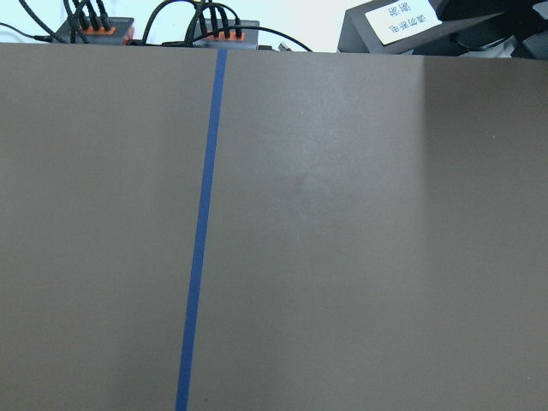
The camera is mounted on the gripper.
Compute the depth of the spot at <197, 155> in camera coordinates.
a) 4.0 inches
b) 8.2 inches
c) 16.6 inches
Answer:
c) 16.6 inches
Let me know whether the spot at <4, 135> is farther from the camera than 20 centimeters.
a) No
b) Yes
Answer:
b) Yes
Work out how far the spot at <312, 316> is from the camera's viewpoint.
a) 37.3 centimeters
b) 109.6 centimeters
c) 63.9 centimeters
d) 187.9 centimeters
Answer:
a) 37.3 centimeters
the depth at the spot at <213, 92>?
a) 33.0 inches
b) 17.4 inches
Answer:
b) 17.4 inches
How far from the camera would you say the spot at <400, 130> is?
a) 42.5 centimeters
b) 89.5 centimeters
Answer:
a) 42.5 centimeters
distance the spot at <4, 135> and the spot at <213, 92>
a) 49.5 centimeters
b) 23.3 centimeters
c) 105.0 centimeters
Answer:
b) 23.3 centimeters
